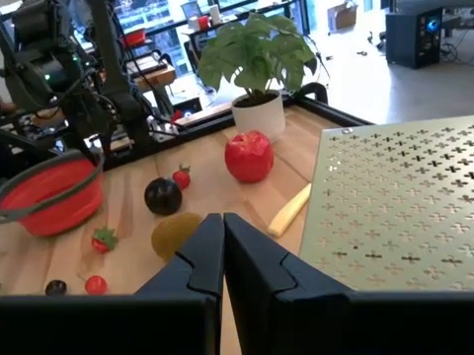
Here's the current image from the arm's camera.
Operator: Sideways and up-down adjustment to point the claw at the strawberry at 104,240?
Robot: left 14.1 centimeters / down 18.6 centimeters
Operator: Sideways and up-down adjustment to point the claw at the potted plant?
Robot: right 7.8 centimeters / up 5.7 centimeters
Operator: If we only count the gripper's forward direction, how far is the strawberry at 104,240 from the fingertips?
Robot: roughly 29.1 centimeters
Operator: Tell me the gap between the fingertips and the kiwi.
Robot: roughly 28.3 centimeters
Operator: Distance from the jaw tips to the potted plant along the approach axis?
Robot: roughly 41.8 centimeters
